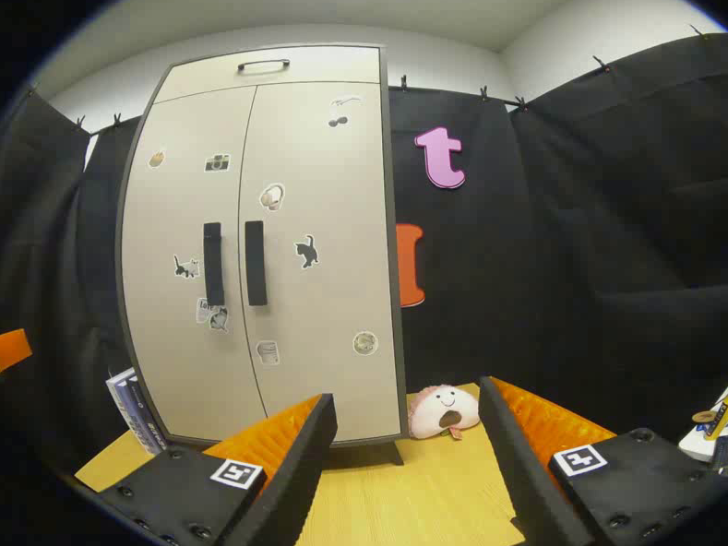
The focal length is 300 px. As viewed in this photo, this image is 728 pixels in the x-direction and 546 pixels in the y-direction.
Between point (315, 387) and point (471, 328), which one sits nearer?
point (315, 387)

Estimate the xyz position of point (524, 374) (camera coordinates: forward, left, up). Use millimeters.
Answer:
(1061, -677, -508)

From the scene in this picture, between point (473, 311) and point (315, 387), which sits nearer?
point (315, 387)

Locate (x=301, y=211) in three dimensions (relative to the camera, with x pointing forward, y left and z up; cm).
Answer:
(49.1, 11.0, 11.9)

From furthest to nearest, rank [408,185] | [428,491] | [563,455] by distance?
[408,185] → [428,491] → [563,455]

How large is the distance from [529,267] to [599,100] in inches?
31.60

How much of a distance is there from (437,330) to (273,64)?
1.056 m

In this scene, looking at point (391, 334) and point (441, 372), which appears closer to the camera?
point (391, 334)

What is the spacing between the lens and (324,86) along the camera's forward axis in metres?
0.491

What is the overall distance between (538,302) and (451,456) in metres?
0.797

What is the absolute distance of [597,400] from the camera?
2.244 ft

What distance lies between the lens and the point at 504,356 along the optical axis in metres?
1.046

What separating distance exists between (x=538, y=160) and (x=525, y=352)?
2.987 ft

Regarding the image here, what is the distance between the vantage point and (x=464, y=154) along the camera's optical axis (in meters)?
1.013

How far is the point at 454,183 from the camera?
1.010 meters

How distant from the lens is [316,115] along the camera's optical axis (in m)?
0.489

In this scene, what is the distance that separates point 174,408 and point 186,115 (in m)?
0.689

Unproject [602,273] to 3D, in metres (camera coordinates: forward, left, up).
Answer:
(0.722, -0.762, -0.006)

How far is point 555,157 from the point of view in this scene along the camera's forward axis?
0.857 m

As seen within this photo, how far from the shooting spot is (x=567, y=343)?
860 mm

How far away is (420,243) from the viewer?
3.293 ft

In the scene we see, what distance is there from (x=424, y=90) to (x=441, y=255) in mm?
807

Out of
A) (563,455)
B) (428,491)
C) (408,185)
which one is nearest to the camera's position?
(563,455)
